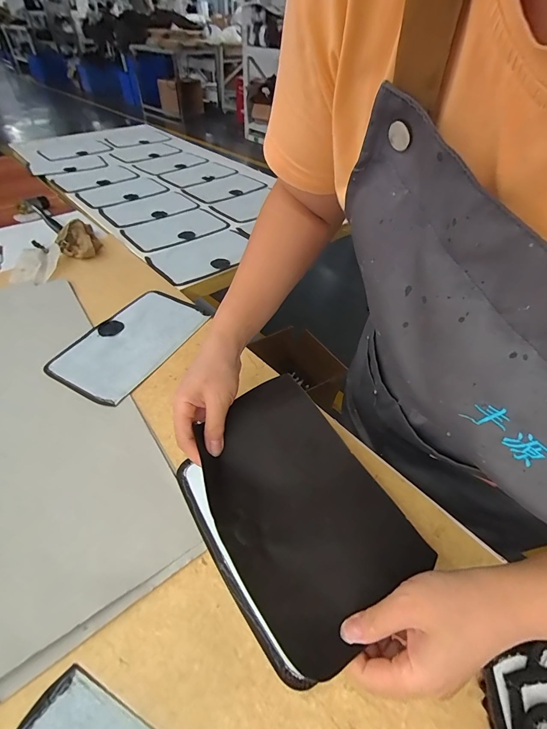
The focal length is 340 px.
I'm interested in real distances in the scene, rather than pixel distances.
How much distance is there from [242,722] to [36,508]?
0.875 ft

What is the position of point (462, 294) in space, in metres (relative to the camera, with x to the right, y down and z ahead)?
(0.100, -0.037, 0.181)

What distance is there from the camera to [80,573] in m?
0.30

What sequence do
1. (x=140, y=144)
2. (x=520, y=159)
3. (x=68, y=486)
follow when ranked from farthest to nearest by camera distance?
(x=140, y=144) → (x=68, y=486) → (x=520, y=159)

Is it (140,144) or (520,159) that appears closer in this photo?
(520,159)

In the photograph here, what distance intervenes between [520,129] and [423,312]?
0.09 meters

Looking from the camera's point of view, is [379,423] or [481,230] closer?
[481,230]

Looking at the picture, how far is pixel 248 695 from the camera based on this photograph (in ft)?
0.84

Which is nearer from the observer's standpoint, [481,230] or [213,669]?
[481,230]

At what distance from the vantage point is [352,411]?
59.4 cm

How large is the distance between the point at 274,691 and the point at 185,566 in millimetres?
117

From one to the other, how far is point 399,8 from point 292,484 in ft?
1.05

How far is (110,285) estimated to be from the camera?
638 millimetres

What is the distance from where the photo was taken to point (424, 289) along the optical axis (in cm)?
20.1

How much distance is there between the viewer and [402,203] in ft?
0.65

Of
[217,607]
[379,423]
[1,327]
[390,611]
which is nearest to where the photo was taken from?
[390,611]

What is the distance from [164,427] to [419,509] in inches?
11.91

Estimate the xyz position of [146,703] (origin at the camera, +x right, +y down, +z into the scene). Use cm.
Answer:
(-9.5, 25.3, 25.4)

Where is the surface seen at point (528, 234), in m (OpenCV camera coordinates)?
(0.105, -0.053, 0.140)

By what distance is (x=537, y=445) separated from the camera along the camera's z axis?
0.17 meters

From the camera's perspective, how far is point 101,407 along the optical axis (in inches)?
17.41

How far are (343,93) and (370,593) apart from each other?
0.34 meters

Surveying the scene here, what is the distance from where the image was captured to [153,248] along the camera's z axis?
71.8 cm
